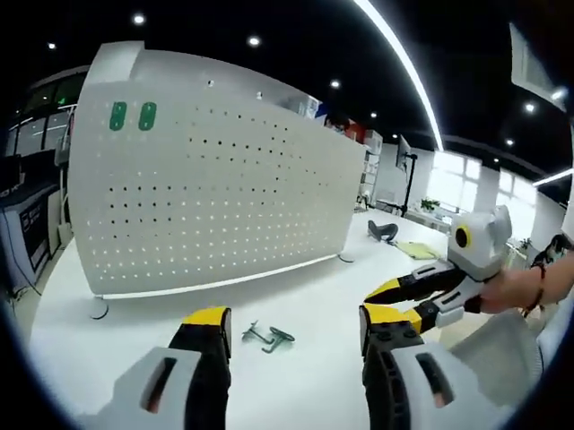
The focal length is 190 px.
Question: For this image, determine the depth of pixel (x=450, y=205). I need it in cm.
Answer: About 398.7cm.

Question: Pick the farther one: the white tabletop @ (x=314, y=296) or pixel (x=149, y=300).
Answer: The white tabletop @ (x=314, y=296).

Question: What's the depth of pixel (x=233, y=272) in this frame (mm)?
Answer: It's roughly 379mm from the lens.

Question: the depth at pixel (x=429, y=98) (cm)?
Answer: 185.5cm or so.

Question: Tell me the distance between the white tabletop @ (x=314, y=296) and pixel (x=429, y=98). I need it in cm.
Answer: Looks like 320.7cm.

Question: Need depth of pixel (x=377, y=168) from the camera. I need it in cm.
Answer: Maybe 447.1cm.

